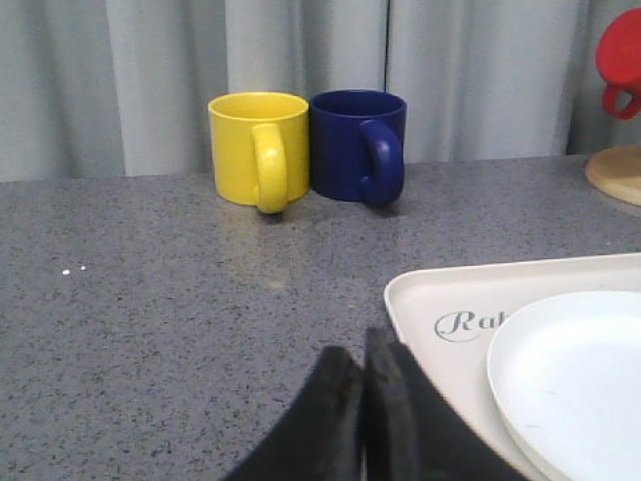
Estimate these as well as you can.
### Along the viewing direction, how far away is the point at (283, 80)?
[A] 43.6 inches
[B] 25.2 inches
B

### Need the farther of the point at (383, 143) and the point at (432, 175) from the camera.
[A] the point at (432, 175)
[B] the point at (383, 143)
A

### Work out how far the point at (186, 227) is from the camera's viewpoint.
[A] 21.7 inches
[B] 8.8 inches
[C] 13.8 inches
A

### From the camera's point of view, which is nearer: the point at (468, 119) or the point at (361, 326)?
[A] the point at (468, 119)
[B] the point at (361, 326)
B

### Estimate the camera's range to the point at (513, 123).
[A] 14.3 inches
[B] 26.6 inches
B

